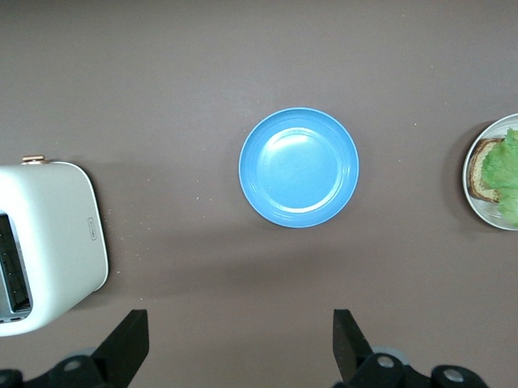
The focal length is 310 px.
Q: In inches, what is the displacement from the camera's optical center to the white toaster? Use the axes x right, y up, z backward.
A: (-10.9, -2.7, -16.3)
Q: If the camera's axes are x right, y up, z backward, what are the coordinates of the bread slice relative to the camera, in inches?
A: (14.6, 0.5, -20.8)
